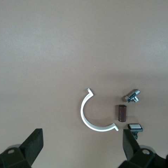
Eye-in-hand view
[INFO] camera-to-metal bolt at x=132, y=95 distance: 505 mm
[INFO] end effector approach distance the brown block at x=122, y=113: 342 mm
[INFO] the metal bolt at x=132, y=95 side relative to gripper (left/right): right
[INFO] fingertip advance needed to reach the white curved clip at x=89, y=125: 352 mm
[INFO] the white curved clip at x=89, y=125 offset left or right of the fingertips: right by 3 mm
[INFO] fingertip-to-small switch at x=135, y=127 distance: 415 mm
